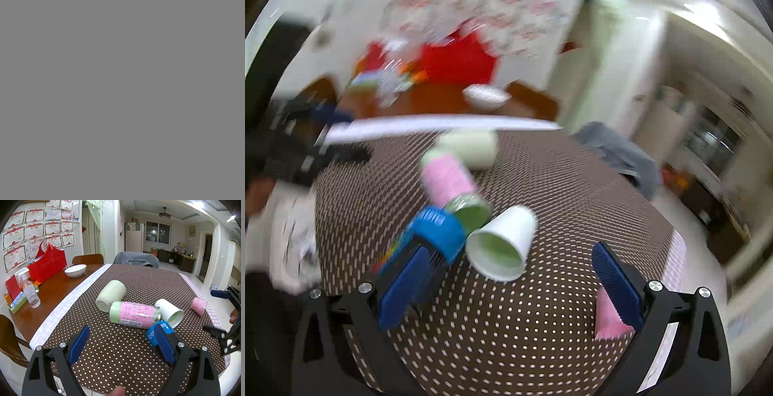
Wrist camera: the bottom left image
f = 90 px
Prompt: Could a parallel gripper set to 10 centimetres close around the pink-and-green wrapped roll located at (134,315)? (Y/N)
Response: Y

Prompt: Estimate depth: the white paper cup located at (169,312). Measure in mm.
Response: 231 millimetres

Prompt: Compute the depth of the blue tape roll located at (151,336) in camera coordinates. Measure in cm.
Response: 19.7 centimetres

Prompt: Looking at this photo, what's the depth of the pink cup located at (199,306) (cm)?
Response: 27.5 centimetres

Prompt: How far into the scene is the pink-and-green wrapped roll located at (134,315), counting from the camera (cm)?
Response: 22.9 centimetres

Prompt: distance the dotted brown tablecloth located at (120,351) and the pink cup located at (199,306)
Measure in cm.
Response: 33.7 centimetres

